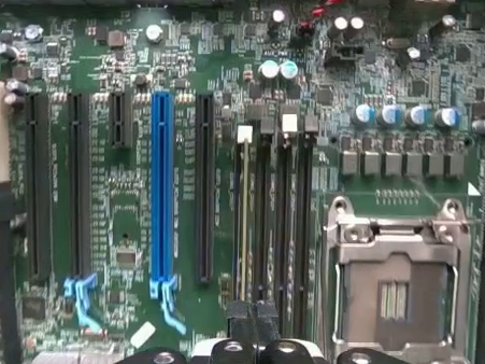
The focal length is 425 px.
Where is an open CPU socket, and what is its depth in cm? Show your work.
Pixel: (398, 285)
Edge pixels: (334, 285), (469, 289)
Size in the image = √((469 − 334)² + (289 − 285)²) = 135 px
Real size ≈ 6.9 cm
Depth = focal length × real size / size in the image = 425 × 6.9 / 135 = 21.7 cm
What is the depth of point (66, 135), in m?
0.207
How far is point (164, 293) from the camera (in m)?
0.197
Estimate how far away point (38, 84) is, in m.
0.205
